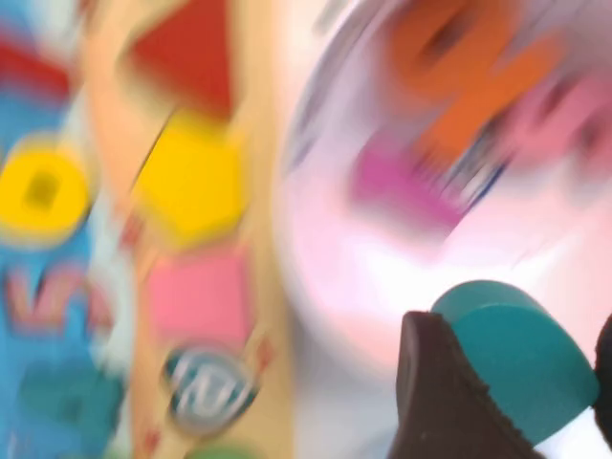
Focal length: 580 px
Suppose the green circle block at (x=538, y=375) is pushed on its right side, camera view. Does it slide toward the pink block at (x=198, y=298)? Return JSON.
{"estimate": "yes"}
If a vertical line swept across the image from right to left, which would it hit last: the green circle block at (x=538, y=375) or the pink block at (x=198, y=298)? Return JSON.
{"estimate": "the pink block"}
